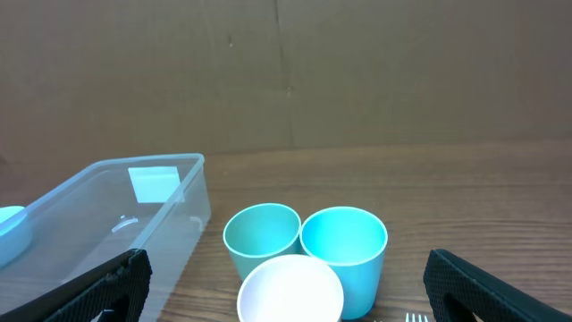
**Question:** Check the distance from my fingertips to the white cup at <290, 291>. Round it.
**Answer:** 14 cm

**Question:** You're trying to reach the teal cup at <344, 237>. Move left or right?
**Answer:** right

**Question:** How far does the arm still need to advance before the fingertips are even with the teal cup at <344, 237>? Round it.
**Answer:** 17 cm

